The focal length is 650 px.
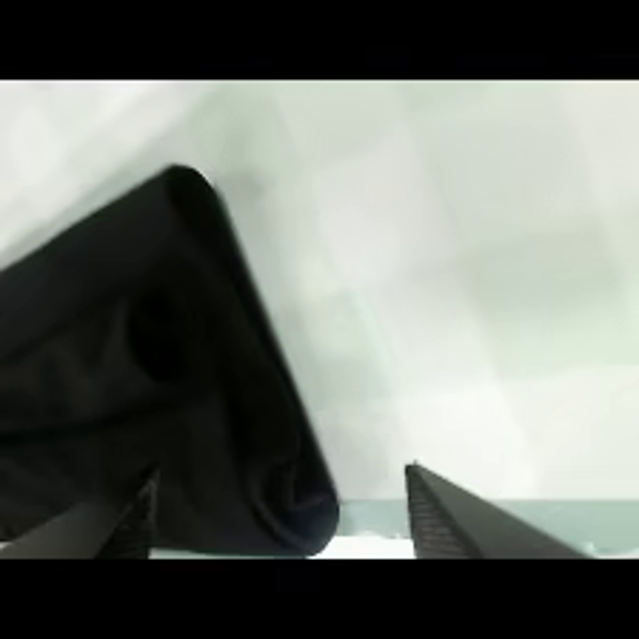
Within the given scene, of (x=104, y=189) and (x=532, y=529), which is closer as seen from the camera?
(x=532, y=529)

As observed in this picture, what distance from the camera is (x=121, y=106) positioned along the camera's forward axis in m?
0.263

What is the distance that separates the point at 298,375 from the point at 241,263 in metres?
0.051

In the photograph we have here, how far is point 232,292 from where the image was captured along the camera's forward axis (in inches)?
9.95

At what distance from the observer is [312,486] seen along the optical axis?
28.2 centimetres

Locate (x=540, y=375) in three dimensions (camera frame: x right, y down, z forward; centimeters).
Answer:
(7.9, 0.6, 19.7)

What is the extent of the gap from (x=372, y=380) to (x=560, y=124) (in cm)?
10.8

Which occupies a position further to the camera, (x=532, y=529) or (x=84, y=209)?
(x=84, y=209)

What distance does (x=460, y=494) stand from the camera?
6.63 inches

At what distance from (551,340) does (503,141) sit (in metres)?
0.058

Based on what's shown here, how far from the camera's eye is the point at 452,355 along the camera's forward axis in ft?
0.701

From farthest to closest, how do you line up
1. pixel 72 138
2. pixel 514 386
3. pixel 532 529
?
1. pixel 72 138
2. pixel 514 386
3. pixel 532 529

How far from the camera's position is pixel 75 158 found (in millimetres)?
296

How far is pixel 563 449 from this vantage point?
0.665ft

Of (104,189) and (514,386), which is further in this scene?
(104,189)

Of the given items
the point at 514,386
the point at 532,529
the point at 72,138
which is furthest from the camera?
the point at 72,138

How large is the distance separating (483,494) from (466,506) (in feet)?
0.249

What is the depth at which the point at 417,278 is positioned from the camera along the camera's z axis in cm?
21.0

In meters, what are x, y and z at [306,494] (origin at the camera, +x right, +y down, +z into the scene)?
(0.013, 0.061, 0.283)

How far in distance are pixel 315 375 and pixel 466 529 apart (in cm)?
11.9

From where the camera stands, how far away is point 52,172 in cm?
31.4

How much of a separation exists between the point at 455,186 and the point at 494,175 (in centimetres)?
1.2

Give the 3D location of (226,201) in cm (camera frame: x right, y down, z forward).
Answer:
(-1.9, -5.9, 24.8)
